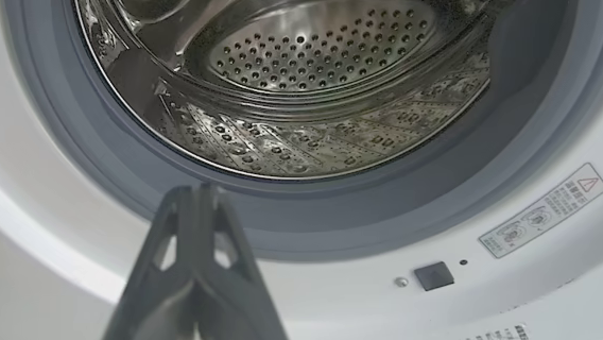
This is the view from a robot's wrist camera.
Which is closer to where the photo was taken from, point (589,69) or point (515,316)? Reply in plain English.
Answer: Point (589,69) sits closer.
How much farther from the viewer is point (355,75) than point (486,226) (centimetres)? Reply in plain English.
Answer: 37.0 cm, approximately.
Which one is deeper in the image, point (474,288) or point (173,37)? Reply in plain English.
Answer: Point (173,37) is more distant.
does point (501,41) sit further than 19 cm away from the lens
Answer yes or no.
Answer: Yes.
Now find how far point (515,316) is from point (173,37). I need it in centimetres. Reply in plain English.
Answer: roughly 52.5 cm
